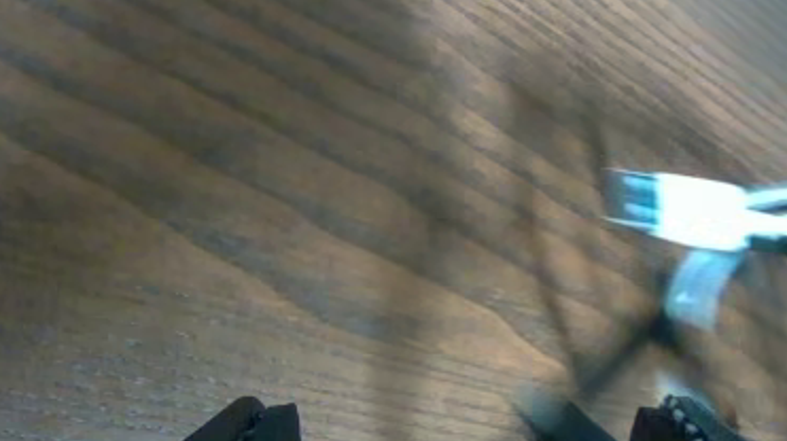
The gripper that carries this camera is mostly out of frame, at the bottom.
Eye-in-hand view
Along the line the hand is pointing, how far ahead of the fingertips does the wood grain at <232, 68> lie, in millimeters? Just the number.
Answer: 84
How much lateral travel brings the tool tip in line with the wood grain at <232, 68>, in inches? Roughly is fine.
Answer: left 2
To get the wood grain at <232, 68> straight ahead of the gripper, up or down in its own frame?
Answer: up
